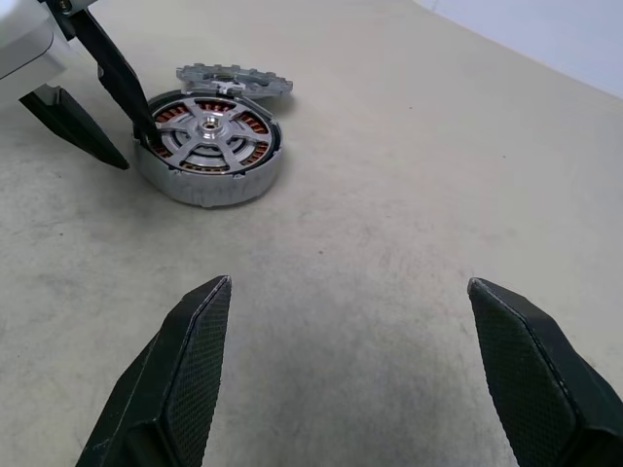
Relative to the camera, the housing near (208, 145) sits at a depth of 23 cm.
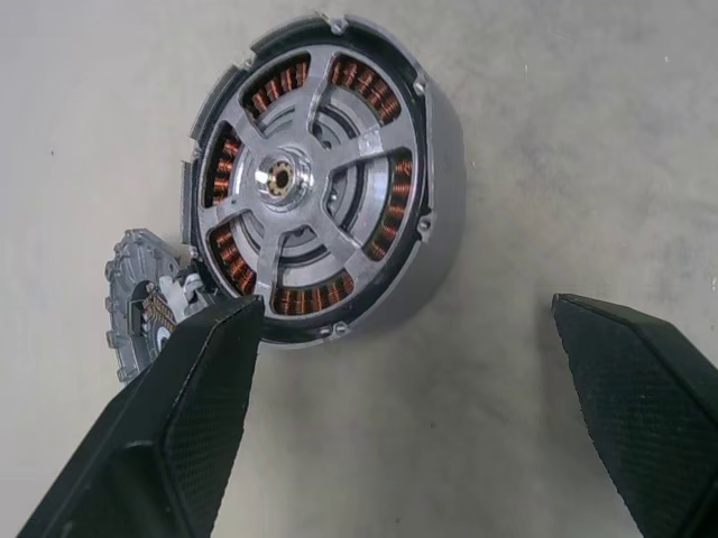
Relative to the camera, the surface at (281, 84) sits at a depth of 13 cm.
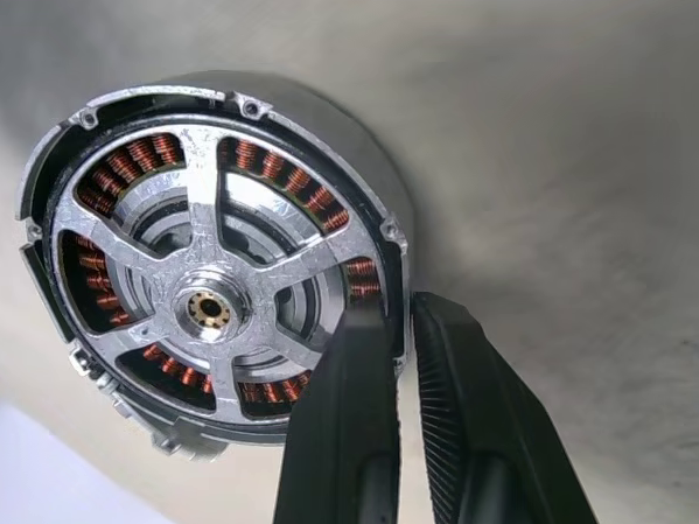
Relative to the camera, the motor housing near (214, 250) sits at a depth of 10 cm.
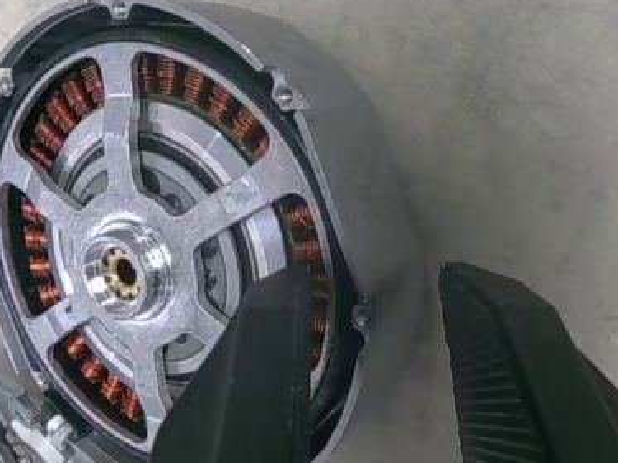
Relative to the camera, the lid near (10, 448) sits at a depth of 16 cm.
